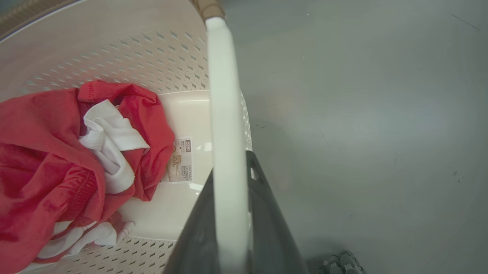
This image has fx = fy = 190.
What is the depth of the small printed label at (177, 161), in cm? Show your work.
Physical size ≈ 5.5 cm
Opposite edges: (177, 139), (177, 183)
Size in pixels = 183 − 139 = 44 px
Depth = focal length × physical size / size in pixels = 190 × 5.5 / 44 = 23.8 cm
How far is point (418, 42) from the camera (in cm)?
27.8
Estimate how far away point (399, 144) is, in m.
0.293
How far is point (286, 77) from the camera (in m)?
0.339
